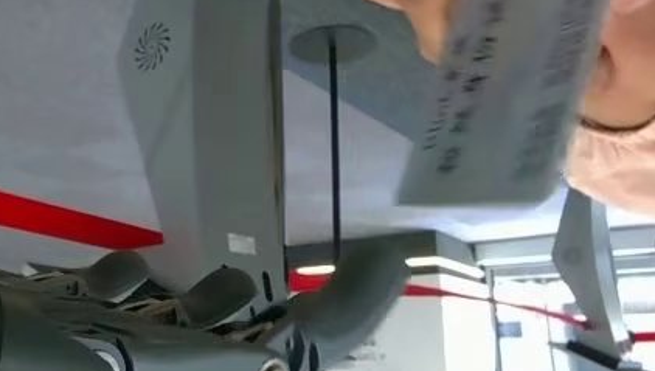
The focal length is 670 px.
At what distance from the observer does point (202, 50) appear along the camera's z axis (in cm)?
115.3

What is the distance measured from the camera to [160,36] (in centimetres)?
117.9

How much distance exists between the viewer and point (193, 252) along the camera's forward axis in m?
1.032

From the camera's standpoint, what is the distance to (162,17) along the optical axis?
1.190 meters

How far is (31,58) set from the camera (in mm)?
2449

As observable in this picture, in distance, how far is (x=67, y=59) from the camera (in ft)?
8.154

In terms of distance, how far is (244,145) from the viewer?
1196 mm

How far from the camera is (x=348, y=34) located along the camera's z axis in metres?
2.396

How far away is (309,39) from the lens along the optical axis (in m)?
2.419
